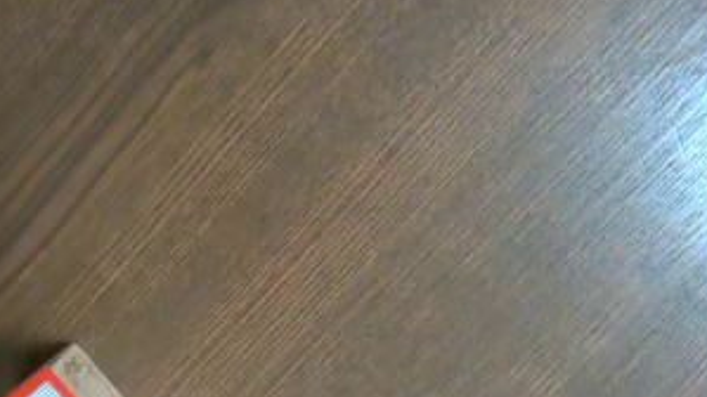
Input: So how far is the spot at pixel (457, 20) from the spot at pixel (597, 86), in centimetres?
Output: 5.8 centimetres
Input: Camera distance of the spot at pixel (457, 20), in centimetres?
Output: 28.3 centimetres
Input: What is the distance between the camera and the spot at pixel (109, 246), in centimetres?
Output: 28.2 centimetres
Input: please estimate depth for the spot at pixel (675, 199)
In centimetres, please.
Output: 29.6 centimetres
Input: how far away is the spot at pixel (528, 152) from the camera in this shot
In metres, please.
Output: 0.290 metres
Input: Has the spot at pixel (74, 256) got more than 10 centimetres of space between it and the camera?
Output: yes
